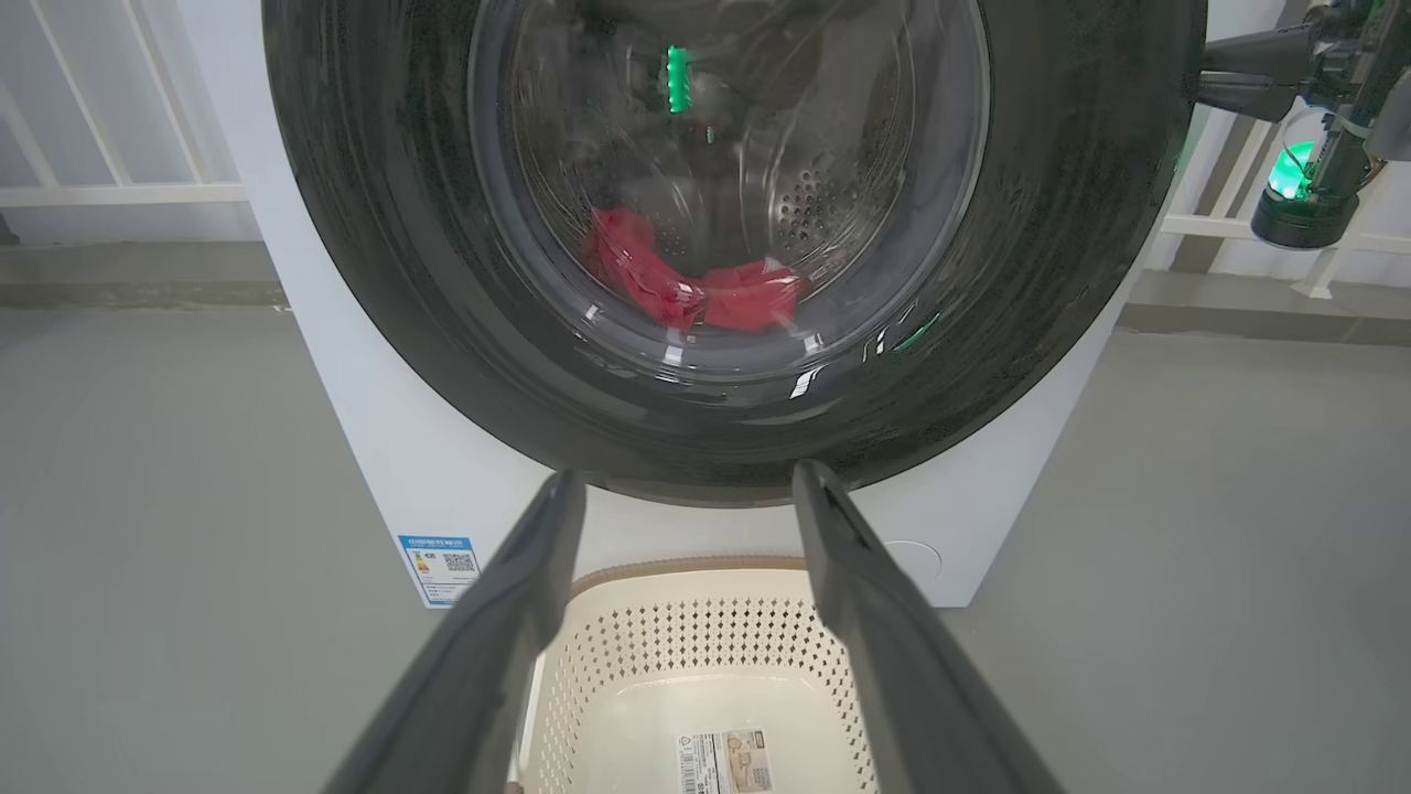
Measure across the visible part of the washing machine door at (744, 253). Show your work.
Actual size ≈ 46.2 cm
Edge pixels: (330, 253), (1137, 253)
Apparent size = 1137 - 330 = 807 px
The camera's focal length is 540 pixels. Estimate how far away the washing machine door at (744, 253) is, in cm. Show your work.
Depth = focal length · actual size / apparent size = 540 · 46.2 / 807 = 30.9 cm
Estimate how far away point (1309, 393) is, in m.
0.98
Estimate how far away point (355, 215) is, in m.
0.30
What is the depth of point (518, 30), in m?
0.31
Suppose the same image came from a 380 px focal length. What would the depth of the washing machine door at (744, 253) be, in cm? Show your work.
Depth = focal length · actual size / apparent size = 380 · 46.2 / 807 = 21.8 cm
